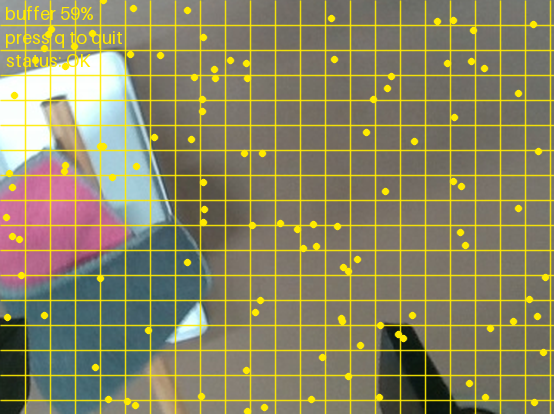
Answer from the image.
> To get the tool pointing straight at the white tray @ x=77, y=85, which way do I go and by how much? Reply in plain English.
10.2 centimetres left and 7.2 centimetres up in the tool frame.
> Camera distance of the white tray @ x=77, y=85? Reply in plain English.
That's 40.1 centimetres.
